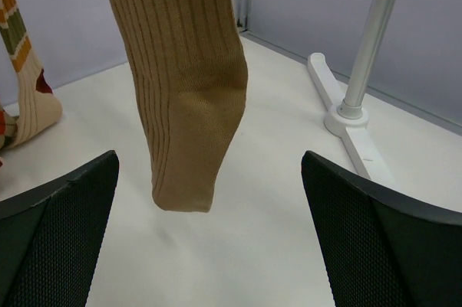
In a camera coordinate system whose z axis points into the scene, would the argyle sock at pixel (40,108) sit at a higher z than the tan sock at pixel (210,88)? yes
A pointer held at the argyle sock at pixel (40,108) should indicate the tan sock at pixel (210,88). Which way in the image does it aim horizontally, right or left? right
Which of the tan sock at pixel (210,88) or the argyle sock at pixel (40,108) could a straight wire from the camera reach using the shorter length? the tan sock
